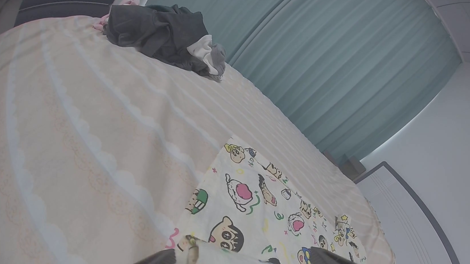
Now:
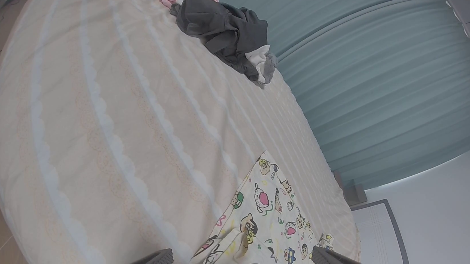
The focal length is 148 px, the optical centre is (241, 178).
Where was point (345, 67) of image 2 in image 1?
[300, 46]
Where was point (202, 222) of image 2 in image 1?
[135, 248]
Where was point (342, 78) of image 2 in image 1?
[301, 58]
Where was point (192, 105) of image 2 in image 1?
[119, 100]
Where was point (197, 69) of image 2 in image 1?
[129, 69]
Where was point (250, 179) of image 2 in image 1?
[215, 169]
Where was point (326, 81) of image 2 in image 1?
[286, 66]
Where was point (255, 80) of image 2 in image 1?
[207, 74]
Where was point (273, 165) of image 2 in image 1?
[248, 150]
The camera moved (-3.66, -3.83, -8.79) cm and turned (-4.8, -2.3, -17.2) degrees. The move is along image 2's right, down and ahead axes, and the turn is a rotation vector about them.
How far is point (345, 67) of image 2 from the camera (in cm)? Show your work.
Match in image 1: (300, 46)
Lens distortion: too large to triangulate
Depth ~ 97.0 cm
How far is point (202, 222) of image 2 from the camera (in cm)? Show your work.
Match in image 1: (135, 248)
Lens distortion: too large to triangulate
Depth ~ 18.5 cm
